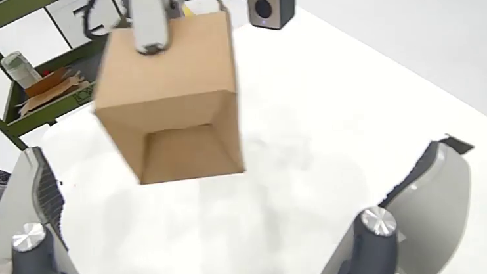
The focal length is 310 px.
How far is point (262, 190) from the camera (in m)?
0.393
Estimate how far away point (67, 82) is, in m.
1.007
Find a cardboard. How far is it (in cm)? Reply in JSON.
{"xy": [167, 108], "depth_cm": 17.5}
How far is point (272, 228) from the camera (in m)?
0.356
